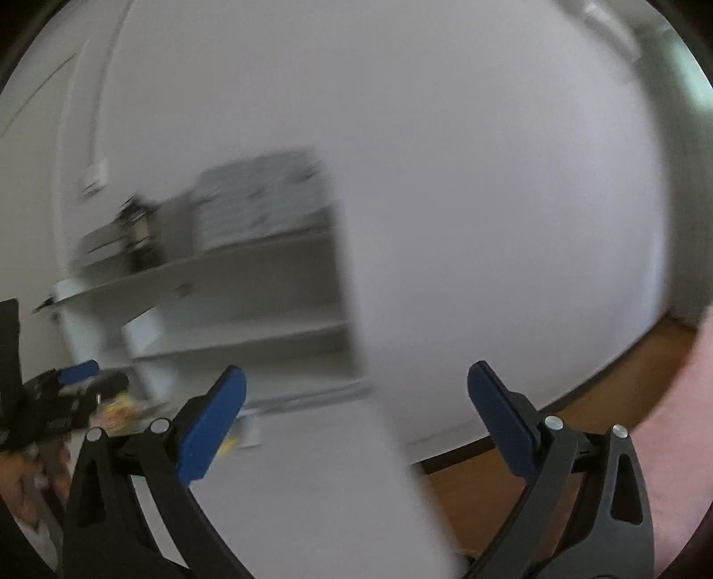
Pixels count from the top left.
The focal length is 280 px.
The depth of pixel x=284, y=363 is 62.2 centimeters.
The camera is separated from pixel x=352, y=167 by 60.4 centimeters.
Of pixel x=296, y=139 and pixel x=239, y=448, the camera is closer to pixel x=239, y=448.
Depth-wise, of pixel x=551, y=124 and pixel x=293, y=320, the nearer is pixel x=293, y=320.
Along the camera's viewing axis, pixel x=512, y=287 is 77.1 centimeters out.
